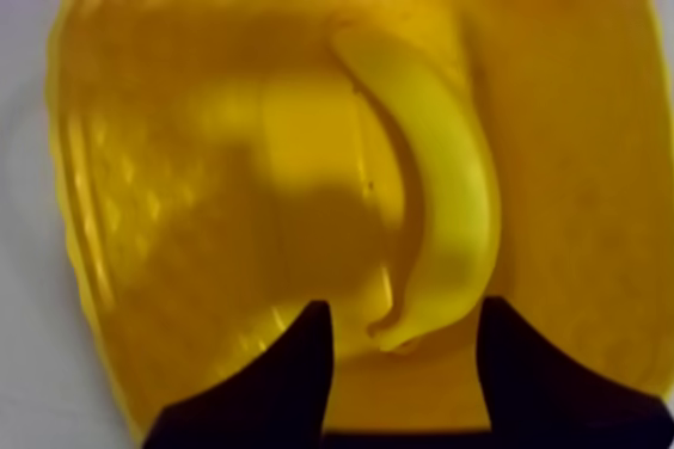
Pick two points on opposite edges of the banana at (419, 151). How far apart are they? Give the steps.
True span ≈ 14.4 cm
Edge pixels: (403, 40), (446, 325)
Span in pixels = √((446 − 403)² + (325 − 40)²) = 288 px
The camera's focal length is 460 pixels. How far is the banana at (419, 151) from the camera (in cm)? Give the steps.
Depth = focal length × true span / span in pixels = 460 × 14.4 / 288 = 23.0 cm
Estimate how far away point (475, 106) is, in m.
0.220
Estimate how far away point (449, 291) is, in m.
0.222
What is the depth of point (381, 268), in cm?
23.6
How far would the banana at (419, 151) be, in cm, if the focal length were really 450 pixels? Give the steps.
Depth = focal length × true span / span in pixels = 450 × 14.4 / 288 = 22.5 cm
